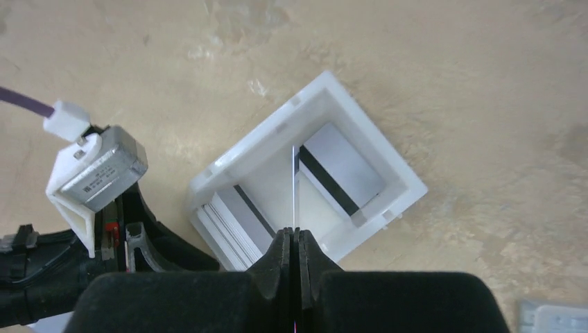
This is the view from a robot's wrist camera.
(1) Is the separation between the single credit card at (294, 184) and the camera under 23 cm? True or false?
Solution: False.
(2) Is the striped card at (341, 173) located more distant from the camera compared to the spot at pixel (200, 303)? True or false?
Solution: True.
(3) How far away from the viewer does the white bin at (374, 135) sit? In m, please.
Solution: 0.236 m.
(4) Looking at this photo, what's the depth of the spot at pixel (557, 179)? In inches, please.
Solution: 11.6 in.
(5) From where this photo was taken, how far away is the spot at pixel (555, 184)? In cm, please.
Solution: 29.5 cm.
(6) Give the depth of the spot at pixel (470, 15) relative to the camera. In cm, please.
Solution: 31.1 cm.
